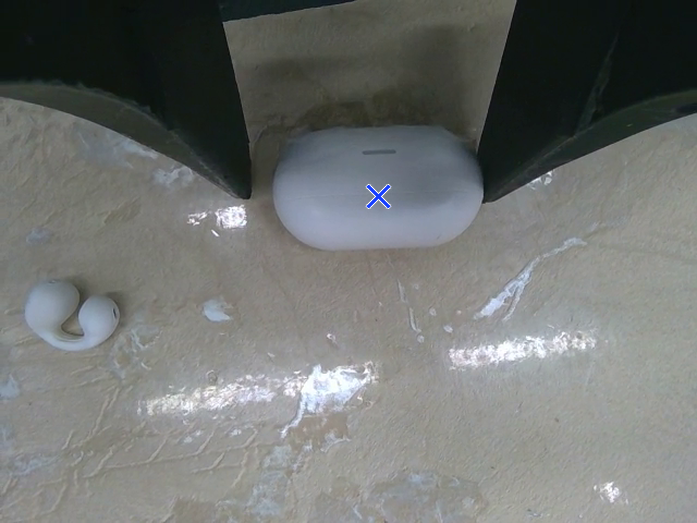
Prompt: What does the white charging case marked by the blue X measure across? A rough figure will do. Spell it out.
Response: Four centimetres.

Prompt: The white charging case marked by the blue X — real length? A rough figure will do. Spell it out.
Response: Seven centimetres.

